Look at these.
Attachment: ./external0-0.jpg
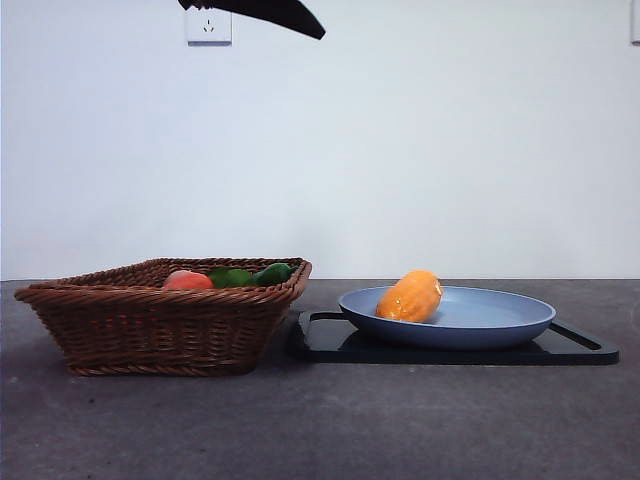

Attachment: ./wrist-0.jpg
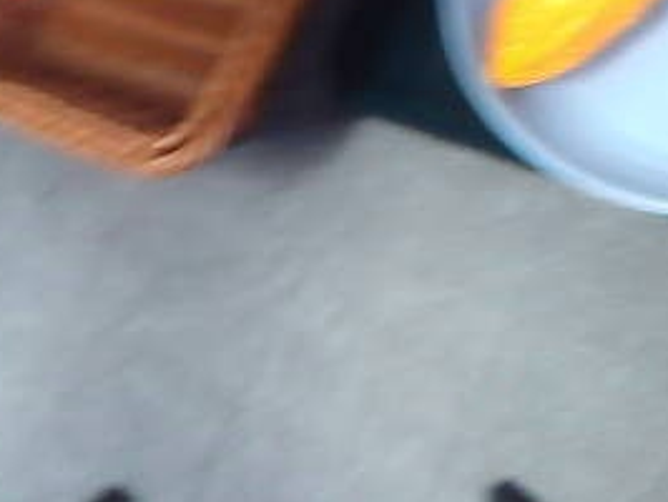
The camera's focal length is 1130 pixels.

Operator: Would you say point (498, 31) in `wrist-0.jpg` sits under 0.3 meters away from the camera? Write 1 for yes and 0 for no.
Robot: 0
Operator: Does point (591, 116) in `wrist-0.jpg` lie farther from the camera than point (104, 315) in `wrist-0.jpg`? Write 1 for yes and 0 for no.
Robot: 0
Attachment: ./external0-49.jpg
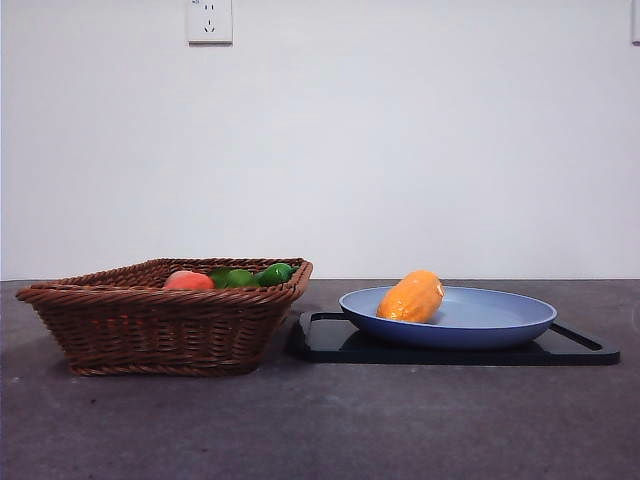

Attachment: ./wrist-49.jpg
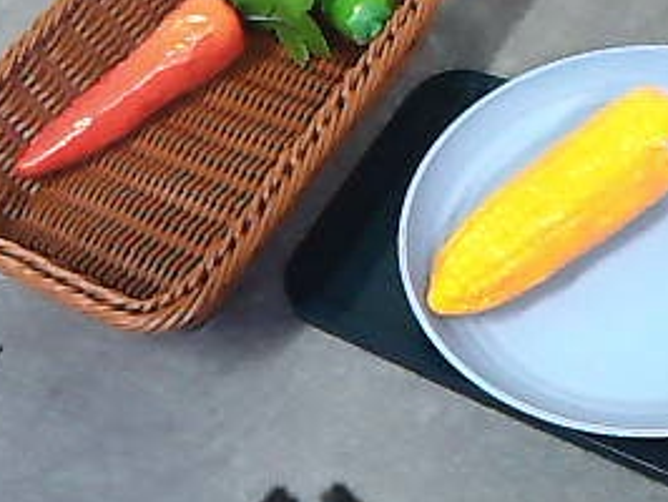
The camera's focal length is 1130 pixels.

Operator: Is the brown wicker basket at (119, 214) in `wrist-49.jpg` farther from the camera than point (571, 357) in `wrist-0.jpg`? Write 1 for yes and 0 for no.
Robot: 1
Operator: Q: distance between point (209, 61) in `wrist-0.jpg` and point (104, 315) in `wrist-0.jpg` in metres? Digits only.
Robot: 0.113
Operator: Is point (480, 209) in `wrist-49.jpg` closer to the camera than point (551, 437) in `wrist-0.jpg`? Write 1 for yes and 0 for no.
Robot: 0
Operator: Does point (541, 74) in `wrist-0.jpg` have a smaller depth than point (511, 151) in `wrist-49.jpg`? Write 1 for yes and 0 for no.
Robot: 1
